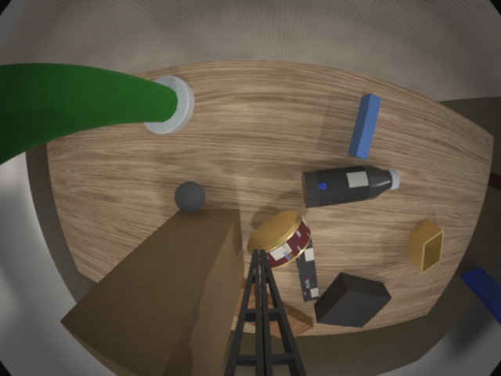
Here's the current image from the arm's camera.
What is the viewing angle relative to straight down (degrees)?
Approximately 17 deg.

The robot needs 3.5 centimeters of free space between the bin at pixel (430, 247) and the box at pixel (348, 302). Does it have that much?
Yes.

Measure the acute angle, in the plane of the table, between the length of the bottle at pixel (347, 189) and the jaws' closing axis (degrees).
Approximately 9 deg.

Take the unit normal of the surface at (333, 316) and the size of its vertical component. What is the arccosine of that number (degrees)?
Approximately 0 deg.

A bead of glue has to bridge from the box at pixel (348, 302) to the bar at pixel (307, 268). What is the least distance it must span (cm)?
Approximately 0.6 centimeters.

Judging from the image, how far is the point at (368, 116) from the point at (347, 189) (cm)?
Approximately 10.0 centimeters.

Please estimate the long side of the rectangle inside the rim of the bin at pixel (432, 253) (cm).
Approximately 7.5 centimeters.

